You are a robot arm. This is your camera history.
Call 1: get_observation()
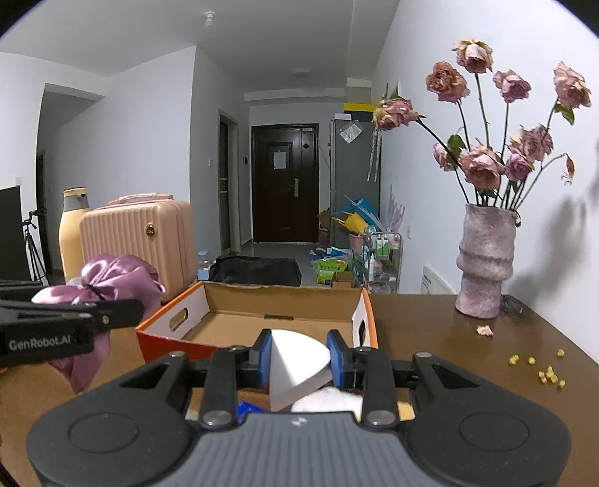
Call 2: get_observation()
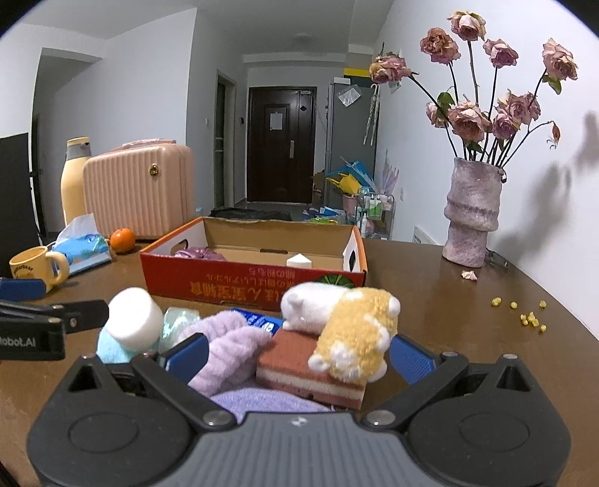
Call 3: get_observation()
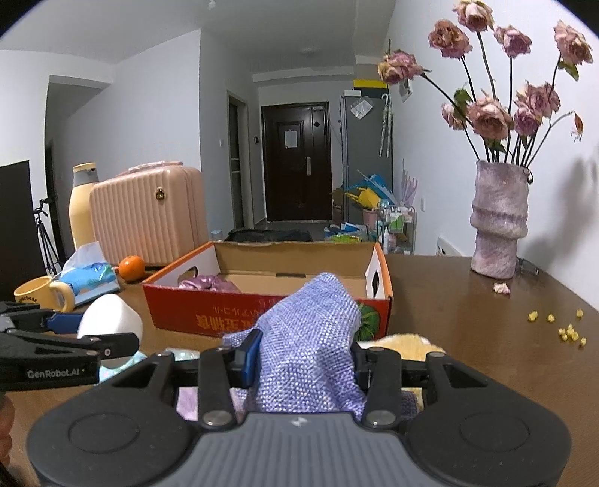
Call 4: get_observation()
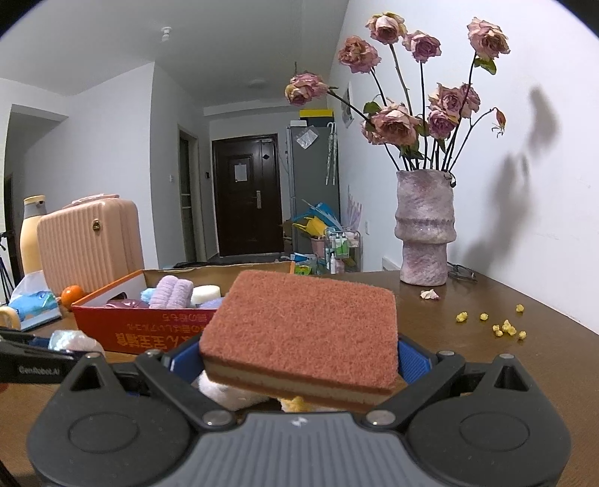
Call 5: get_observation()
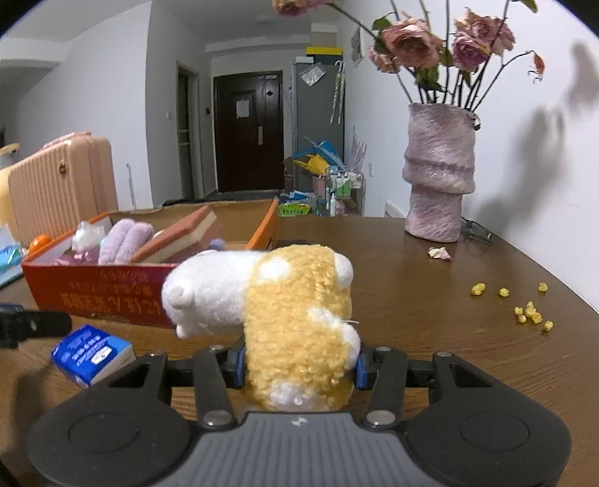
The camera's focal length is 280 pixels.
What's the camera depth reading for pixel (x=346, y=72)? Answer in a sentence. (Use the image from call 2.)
Pixel (x=346, y=72) sits about 8.5 ft away.
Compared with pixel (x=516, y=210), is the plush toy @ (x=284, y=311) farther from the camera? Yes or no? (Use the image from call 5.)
No
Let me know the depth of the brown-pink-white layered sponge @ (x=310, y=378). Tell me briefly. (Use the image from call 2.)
About 0.7 ft from the camera.
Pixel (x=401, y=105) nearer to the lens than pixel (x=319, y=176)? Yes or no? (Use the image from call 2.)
Yes
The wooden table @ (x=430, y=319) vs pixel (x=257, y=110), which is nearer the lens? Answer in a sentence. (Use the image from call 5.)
The wooden table @ (x=430, y=319) is nearer the lens.
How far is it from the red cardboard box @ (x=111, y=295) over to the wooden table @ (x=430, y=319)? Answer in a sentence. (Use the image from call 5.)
The distance is about 1.1 ft.
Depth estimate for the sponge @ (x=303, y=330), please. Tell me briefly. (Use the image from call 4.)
Estimated at 0.4 ft.
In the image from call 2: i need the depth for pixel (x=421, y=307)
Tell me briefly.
About 1.3 ft from the camera.
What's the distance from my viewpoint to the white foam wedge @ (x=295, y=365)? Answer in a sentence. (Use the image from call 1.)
It's about 0.4 ft away.
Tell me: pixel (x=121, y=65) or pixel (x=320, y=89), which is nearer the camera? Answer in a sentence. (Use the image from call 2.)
I'd say pixel (x=121, y=65).
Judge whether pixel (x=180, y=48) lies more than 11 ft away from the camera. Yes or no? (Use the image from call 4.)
No
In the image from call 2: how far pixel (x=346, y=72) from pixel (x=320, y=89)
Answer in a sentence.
My estimate is 5.4 ft.
